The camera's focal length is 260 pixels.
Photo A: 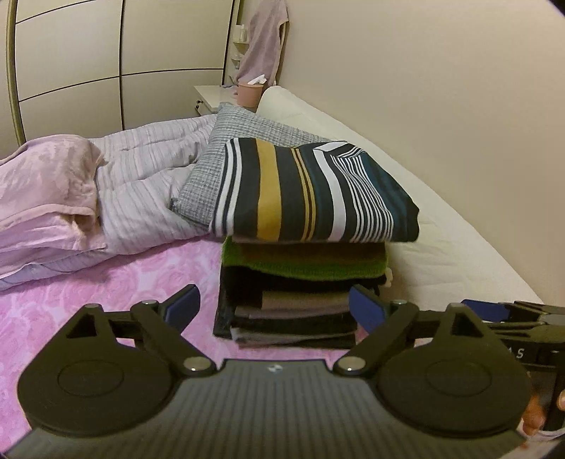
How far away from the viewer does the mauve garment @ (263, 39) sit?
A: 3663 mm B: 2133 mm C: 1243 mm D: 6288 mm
C
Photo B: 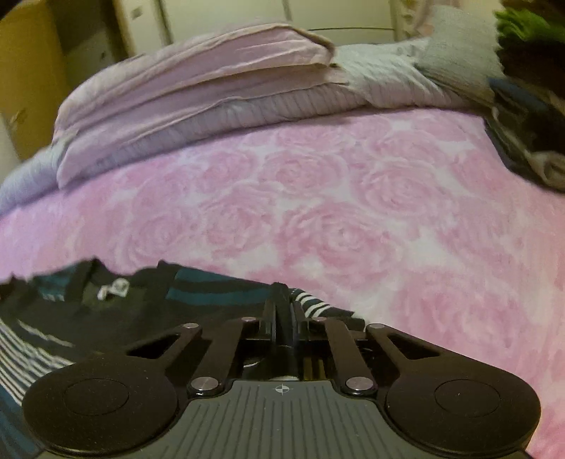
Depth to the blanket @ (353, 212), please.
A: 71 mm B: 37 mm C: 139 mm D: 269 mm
D
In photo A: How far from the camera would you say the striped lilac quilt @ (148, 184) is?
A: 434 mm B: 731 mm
B
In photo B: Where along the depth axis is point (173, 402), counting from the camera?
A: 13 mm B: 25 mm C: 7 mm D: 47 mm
D
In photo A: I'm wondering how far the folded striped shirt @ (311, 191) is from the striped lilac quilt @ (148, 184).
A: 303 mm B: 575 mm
B
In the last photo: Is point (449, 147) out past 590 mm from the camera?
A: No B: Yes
A
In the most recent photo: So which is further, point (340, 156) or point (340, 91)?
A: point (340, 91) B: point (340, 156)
A
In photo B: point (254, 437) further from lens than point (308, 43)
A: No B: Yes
A
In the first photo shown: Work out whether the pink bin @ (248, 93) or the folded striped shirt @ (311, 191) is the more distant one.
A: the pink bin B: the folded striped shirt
A
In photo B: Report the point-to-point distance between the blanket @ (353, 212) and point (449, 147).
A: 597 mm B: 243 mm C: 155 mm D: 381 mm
B
